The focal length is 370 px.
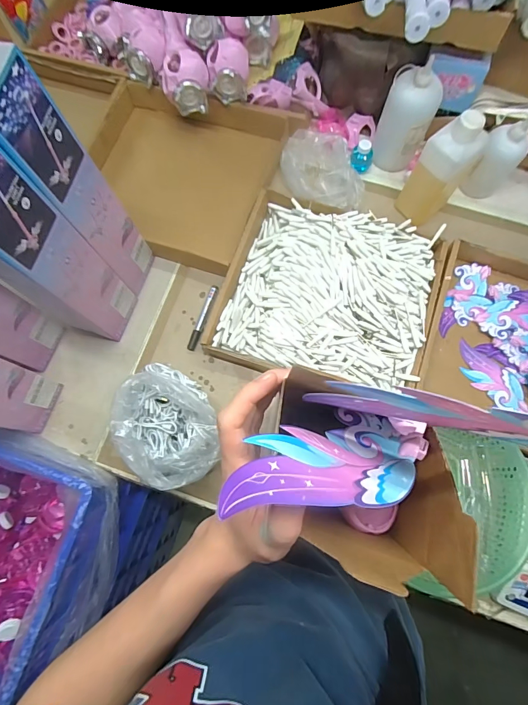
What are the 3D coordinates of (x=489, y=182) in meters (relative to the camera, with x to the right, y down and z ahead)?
(0.467, -0.351, 0.770)

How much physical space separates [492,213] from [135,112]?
833 mm

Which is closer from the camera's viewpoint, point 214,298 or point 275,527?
point 275,527

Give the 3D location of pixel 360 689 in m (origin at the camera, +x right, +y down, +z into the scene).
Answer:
(0.069, 0.240, 0.266)

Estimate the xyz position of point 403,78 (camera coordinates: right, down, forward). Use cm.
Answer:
(24.7, -48.4, 65.8)

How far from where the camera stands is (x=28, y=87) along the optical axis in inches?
15.79

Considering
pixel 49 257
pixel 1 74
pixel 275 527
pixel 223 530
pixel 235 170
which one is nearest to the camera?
pixel 275 527

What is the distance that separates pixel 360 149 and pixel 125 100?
0.54 metres

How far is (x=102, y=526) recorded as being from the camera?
0.62 meters

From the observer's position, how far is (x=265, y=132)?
32.32 inches

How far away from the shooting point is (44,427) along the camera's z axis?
2.250 feet

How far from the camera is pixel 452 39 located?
0.63m

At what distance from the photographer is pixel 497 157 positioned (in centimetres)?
71.5

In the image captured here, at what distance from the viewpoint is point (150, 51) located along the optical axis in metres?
0.77

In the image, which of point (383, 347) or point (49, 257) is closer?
point (49, 257)

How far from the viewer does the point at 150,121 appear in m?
0.87

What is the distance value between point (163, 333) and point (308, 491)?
1.961ft

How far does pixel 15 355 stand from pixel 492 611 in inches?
34.84

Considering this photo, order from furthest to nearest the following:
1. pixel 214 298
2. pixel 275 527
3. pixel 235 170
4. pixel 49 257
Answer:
pixel 235 170 → pixel 214 298 → pixel 49 257 → pixel 275 527

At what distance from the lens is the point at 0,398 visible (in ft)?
1.86

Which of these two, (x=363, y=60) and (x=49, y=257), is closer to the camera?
(x=49, y=257)

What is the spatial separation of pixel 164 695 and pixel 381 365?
52.9 cm

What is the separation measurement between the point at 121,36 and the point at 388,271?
795mm
